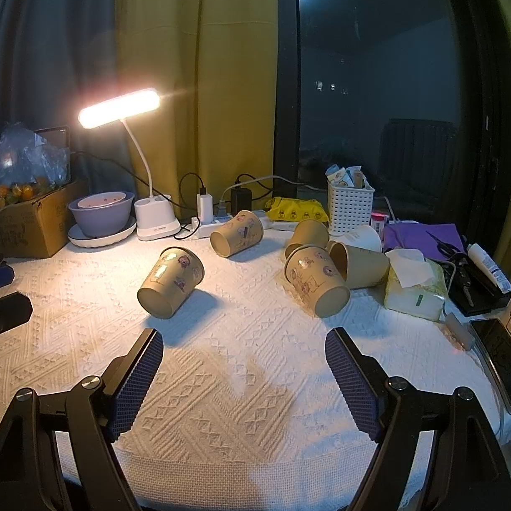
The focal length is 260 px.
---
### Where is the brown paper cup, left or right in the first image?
left

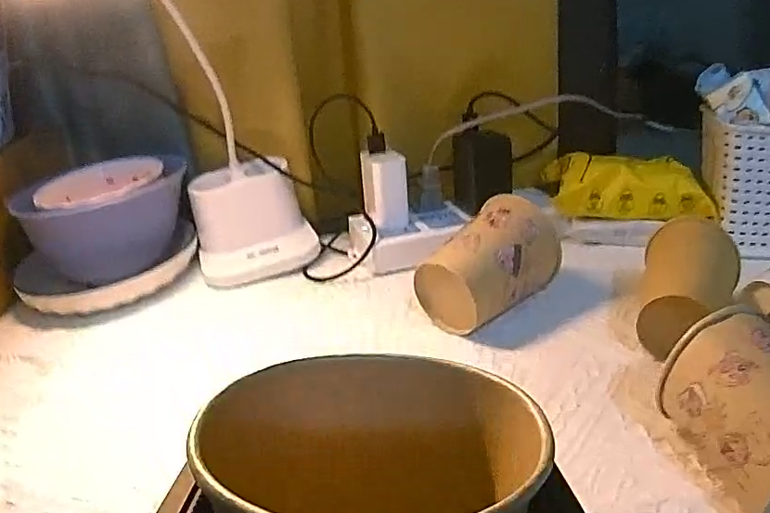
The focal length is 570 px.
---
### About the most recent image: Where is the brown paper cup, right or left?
right

